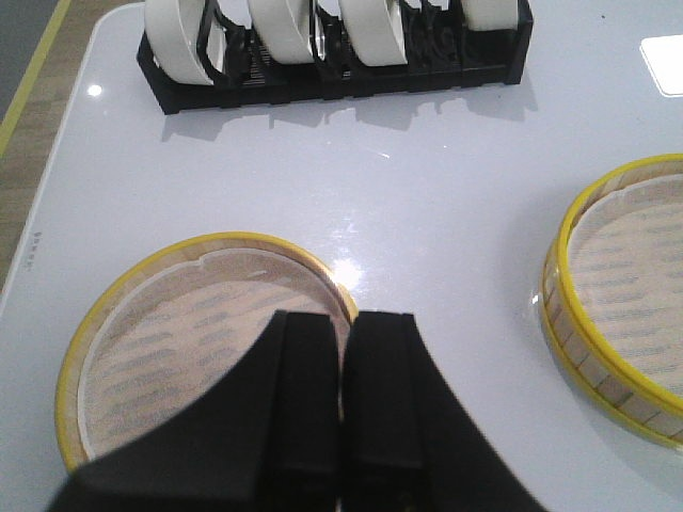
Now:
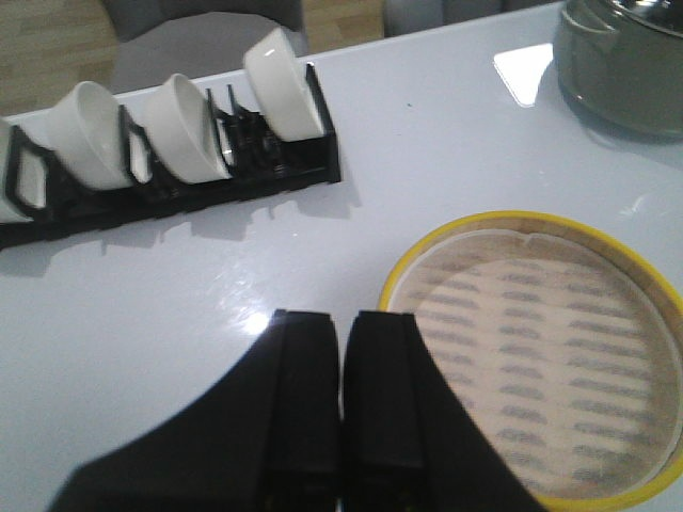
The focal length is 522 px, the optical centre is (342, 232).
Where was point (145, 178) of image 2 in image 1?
[321, 55]
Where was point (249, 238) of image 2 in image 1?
[412, 131]
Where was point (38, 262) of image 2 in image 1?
[211, 128]
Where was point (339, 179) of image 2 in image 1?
[518, 81]
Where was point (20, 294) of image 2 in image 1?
[194, 152]
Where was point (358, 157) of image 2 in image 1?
[539, 63]
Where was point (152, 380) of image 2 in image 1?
[312, 243]
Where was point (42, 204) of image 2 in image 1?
[221, 70]
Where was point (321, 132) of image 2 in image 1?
[516, 22]
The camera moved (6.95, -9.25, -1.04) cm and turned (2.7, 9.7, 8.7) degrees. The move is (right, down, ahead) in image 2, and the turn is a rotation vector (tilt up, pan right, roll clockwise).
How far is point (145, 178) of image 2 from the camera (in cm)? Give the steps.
In image 1: (321, 55)
Lens distortion: small
With the camera's turn undone = (321, 55) rotated by (-2.7, -9.7, -8.7) degrees = (207, 90)
Disparity in y = 90 - 178 = -88 px
Pixels from centre = 90 - 232 = -142 px
Depth = (focal length * move down - pixels from centre * move ahead) / disparity = (522 * (-9.25) - (-142) * (-1.04)) / (-88) = (-4828.5 - 147.68) / (-88) = -4976.18 / (-88) = 56.5 cm
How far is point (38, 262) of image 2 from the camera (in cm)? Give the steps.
In image 1: (211, 128)
Lens distortion: small
With the camera's turn undone = (211, 128) rotated by (-2.7, -9.7, -8.7) degrees = (100, 177)
Disparity in y = 177 - 262 = -85 px
Pixels from centre = 177 - 232 = -55 px
Depth = (focal length * move down - pixels from centre * move ahead) / disparity = (522 * (-9.25) - (-55) * (-1.04)) / (-85) = (-4828.5 - 57.2) / (-85) = -4885.7 / (-85) = 57.5 cm
